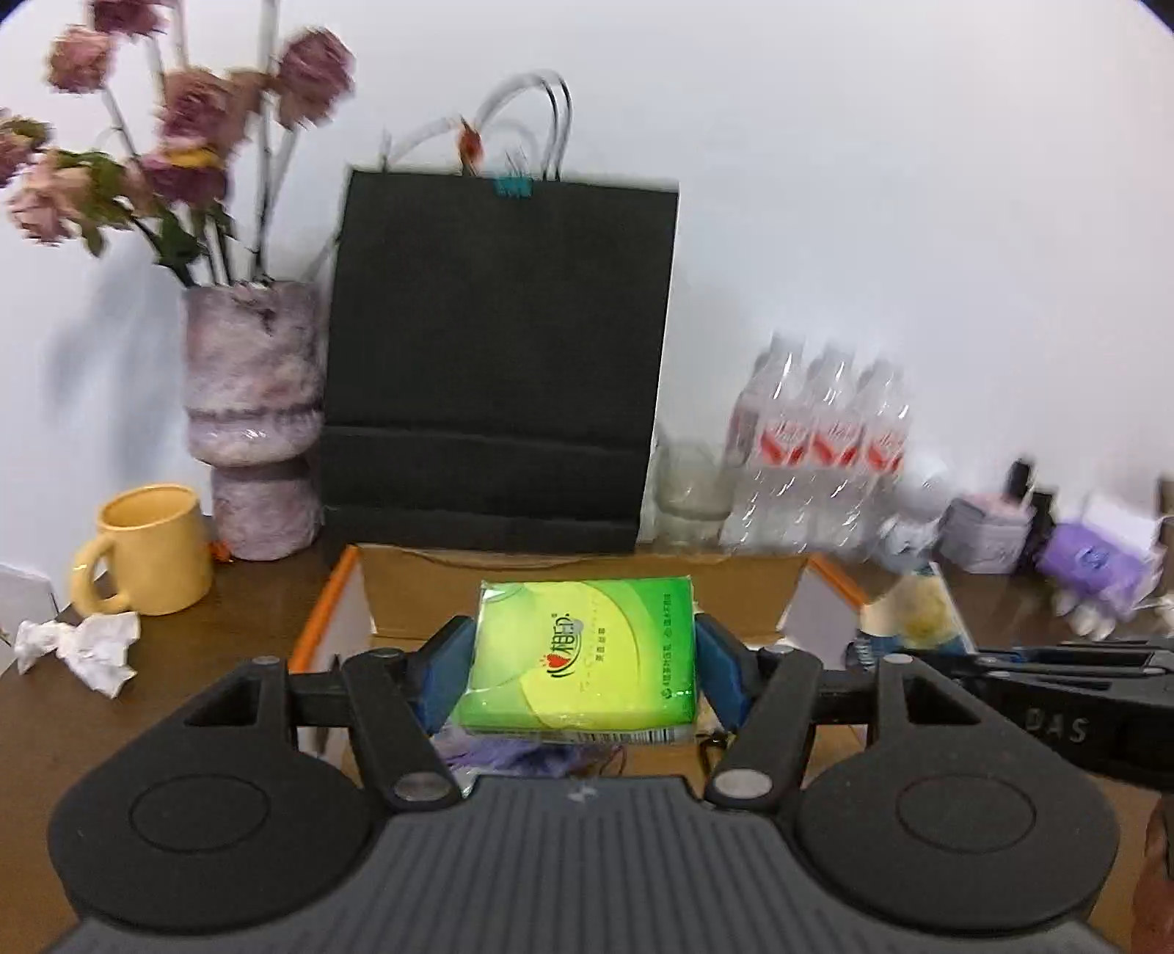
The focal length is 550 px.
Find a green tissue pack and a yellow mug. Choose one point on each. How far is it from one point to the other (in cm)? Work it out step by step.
Green tissue pack: at (584, 657), depth ~ 12.8 cm
Yellow mug: at (144, 551), depth ~ 30.8 cm
Difference across the image ~ 32.6 cm
Depth difference = 30.8 - 12.8 = 18.0 cm
Distance = sqrt(difference across the image**2 + depth difference**2) = sqrt(32.6**2 + 18.0**2) = 37.2 cm
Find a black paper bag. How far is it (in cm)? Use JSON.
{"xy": [500, 360], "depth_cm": 39.4}
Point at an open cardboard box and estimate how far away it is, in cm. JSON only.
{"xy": [538, 566], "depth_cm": 36.2}
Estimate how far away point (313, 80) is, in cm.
24.8
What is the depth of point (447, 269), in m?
0.370
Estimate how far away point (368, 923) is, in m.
0.036
